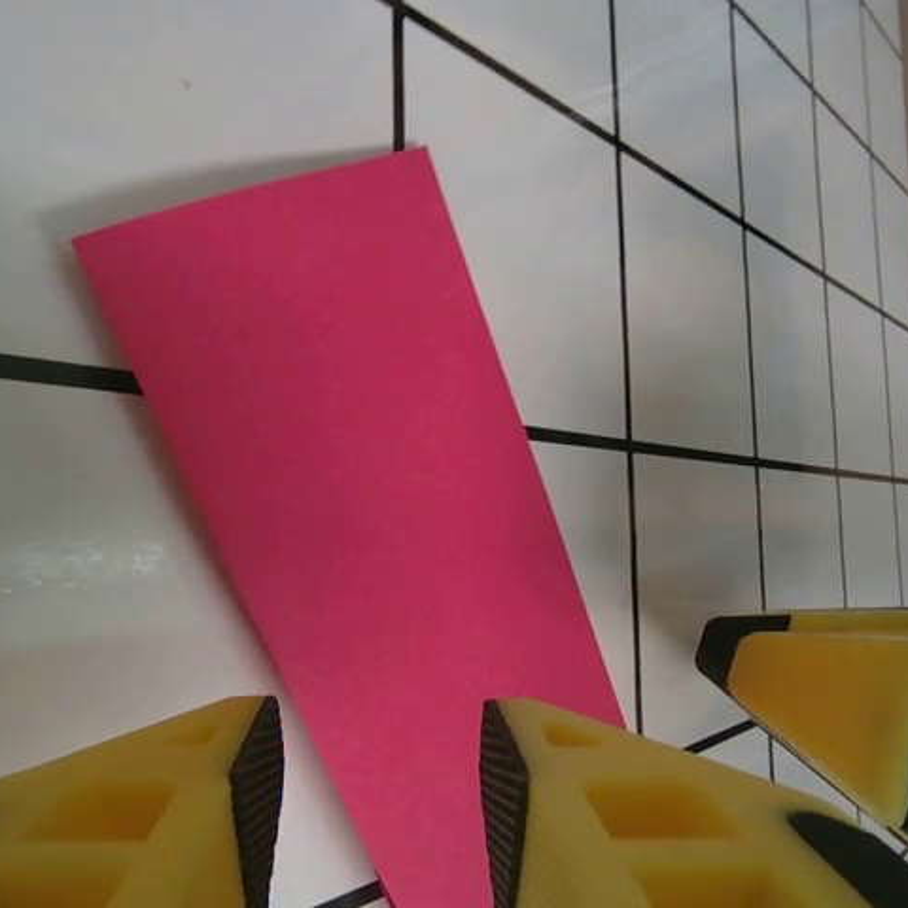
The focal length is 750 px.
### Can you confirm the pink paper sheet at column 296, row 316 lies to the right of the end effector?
Nope

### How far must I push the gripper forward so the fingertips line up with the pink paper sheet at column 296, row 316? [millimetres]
About 76 millimetres

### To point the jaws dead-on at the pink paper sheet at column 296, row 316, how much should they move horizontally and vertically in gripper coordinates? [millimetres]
Left: 17 millimetres, then up: 32 millimetres

